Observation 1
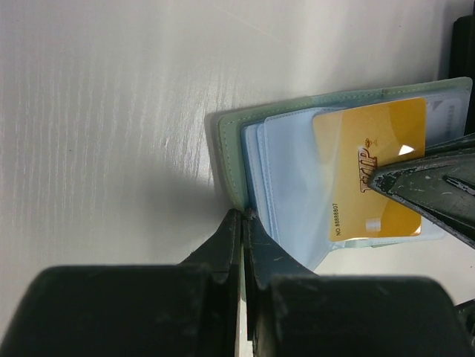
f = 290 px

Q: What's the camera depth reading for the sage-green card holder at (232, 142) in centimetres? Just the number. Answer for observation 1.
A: 13.7
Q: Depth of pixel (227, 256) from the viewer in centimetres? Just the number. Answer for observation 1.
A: 8.5
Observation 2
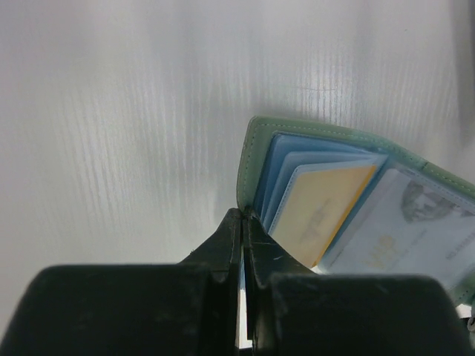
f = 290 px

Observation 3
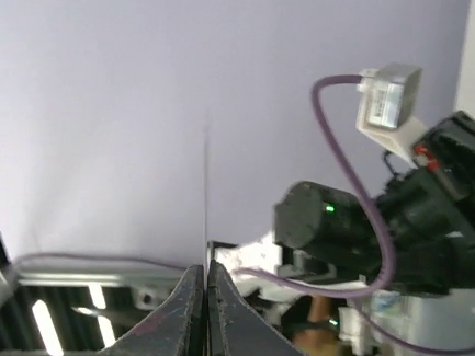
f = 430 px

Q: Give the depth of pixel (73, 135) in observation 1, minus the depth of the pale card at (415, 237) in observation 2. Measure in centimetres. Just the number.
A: -5.0
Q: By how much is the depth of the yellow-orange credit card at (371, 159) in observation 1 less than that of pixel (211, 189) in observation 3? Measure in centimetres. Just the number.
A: 70.1
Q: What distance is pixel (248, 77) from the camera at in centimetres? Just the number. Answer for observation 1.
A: 13.5
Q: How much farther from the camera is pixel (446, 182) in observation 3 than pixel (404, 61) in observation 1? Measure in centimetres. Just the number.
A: 12.8
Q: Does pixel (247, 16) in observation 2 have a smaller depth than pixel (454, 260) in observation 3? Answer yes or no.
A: Yes.
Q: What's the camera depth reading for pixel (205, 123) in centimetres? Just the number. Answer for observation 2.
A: 18.2
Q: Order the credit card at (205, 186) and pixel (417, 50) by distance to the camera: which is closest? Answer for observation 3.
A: pixel (417, 50)
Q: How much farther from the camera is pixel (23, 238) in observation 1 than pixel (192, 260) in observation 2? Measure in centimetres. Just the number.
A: 2.6
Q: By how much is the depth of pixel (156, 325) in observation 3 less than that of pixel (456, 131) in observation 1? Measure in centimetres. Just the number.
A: 7.8
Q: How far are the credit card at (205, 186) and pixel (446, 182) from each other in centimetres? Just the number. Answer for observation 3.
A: 58.9
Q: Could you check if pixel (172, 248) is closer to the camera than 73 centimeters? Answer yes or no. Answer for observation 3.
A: No.
